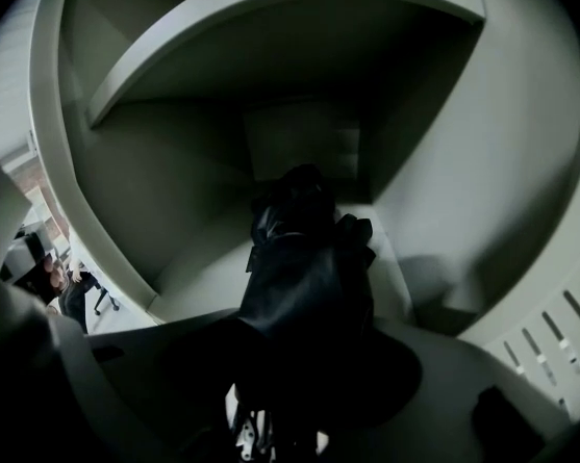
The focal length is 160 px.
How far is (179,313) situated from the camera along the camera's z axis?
0.124 meters

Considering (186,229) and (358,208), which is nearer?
(186,229)

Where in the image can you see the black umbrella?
[306,268]

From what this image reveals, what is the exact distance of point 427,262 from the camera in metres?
0.103

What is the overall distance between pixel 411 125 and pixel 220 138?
0.325 m

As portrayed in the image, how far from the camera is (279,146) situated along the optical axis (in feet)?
1.272

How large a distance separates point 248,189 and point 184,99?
0.250 metres

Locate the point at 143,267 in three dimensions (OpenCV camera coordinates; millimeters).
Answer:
(-175, 44, 144)

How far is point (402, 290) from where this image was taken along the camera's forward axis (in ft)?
0.425

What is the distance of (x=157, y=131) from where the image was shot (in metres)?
0.146

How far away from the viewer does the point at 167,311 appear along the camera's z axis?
125 millimetres

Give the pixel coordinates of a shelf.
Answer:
(266, 33)

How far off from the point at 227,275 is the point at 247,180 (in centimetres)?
31.2

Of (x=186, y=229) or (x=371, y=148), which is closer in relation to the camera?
(x=186, y=229)

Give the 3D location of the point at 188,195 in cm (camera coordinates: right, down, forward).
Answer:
(-15.8, -5.7, 21.8)

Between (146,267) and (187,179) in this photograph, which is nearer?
(146,267)

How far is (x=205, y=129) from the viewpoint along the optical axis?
0.774 feet

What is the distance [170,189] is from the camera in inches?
7.18
